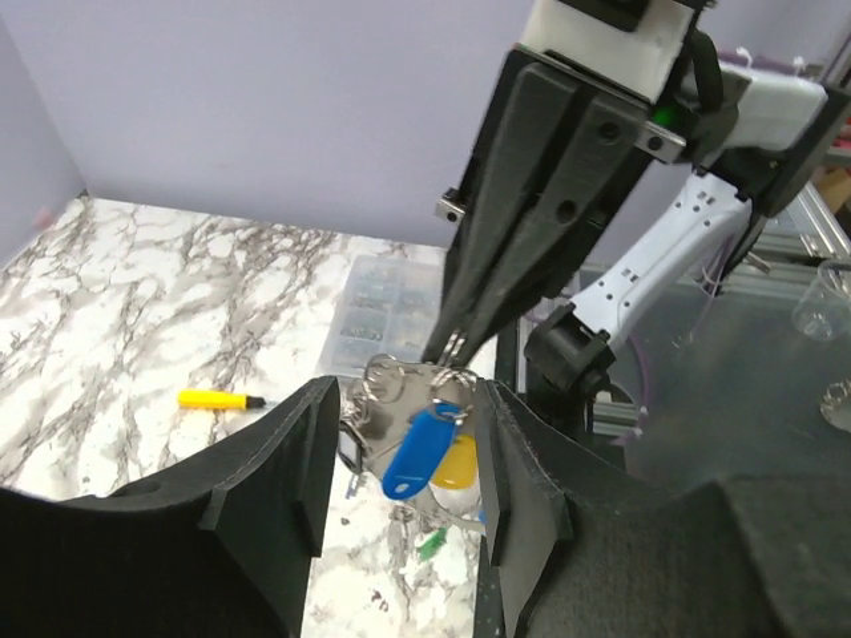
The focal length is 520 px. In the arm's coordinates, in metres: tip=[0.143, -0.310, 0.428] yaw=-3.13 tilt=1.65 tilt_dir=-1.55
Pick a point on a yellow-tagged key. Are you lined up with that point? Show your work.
Yellow-tagged key: pixel (459, 465)
Where the gripper would land if lowered straight down: below the image
Offset right in the image ~ 0.024 m
Offset up in the image ~ 0.024 m
Image right, in the arm's axes = (cos(yaw), sin(yaw)) = (cos(-3.13), sin(-3.13)) = (-1.000, -0.012)
Image up, in the arm's axes = (-sin(yaw), cos(yaw)) = (0.012, -1.000)
Move = offset right * image right + offset up * image up = 0.024 * (-1.000, -0.012) + 0.024 * (0.012, -1.000) = (-0.024, -0.024) m
Target = tip + move = (0.143, -0.310) + (-0.024, -0.024) = (0.119, -0.334) m
Distance to move = sqrt((-0.024)**2 + (-0.024)**2) = 0.034 m
Lined up (within 0.02 m)? 0.034 >= 0.02, so no
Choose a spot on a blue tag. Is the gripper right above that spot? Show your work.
Blue tag: pixel (430, 437)
Where the gripper would land if lowered straight down: below the image
Offset right in the image ~ 0.009 m
Offset up in the image ~ 0.022 m
Image right, in the arm's axes = (cos(yaw), sin(yaw)) = (cos(-3.13), sin(-3.13)) = (-1.000, -0.012)
Image up, in the arm's axes = (-sin(yaw), cos(yaw)) = (0.012, -1.000)
Move = offset right * image right + offset up * image up = 0.009 * (-1.000, -0.012) + 0.022 * (0.012, -1.000) = (-0.009, -0.022) m
Target = tip + move = (0.143, -0.310) + (-0.009, -0.022) = (0.134, -0.332) m
Distance to move = sqrt((-0.009)**2 + (-0.022)**2) = 0.024 m
Lined up (within 0.02 m)? 0.024 >= 0.02, so no
